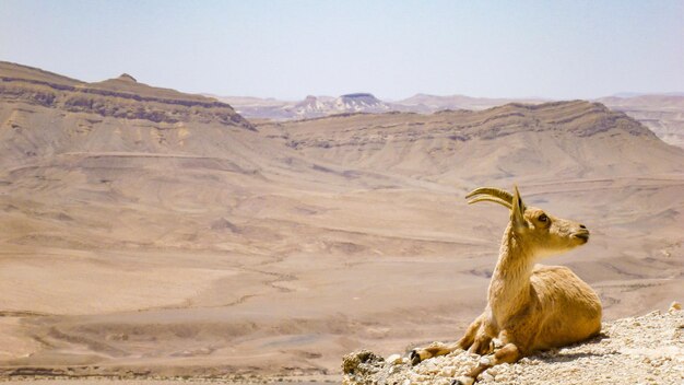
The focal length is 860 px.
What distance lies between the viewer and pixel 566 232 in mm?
7023

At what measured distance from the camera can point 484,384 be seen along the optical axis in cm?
609

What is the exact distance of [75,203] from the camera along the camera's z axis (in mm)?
77188

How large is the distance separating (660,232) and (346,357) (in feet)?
241

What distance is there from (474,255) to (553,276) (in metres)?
56.8

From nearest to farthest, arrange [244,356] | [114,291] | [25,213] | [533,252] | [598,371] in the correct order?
[598,371]
[533,252]
[244,356]
[114,291]
[25,213]

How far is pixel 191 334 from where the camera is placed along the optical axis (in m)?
37.7

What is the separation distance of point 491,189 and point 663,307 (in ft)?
118

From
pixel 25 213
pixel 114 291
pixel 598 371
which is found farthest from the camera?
pixel 25 213

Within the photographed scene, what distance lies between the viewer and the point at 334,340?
36.9 metres

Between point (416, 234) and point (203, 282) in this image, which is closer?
point (203, 282)

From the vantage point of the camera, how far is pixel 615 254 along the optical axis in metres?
61.0

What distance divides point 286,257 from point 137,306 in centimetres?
2185

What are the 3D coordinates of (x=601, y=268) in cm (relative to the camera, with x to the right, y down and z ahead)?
(1693, 496, 5600)

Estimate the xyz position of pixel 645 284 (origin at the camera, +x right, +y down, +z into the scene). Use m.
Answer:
(17.31, 5.27, 49.00)

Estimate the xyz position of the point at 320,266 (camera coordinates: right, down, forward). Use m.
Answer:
(-1.47, 5.09, 59.28)

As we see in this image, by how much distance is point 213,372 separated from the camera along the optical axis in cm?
2998

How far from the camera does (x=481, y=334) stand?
23.2ft

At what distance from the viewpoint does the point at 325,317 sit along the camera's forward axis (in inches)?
1613

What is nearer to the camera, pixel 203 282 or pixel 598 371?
pixel 598 371

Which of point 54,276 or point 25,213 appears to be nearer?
point 54,276

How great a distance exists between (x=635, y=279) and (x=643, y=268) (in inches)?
185

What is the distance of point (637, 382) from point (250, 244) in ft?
207
